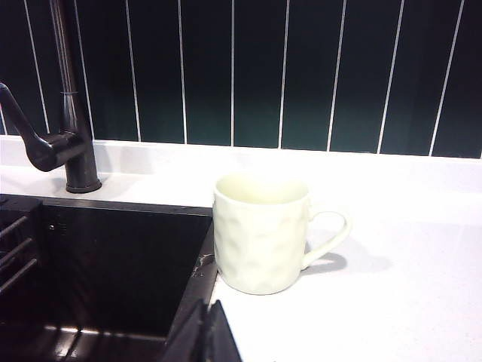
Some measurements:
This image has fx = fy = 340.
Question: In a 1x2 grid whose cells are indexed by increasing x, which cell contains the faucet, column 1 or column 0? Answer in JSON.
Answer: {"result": "column 0"}

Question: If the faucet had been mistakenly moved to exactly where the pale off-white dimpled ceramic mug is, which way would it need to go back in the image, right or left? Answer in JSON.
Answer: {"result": "left"}

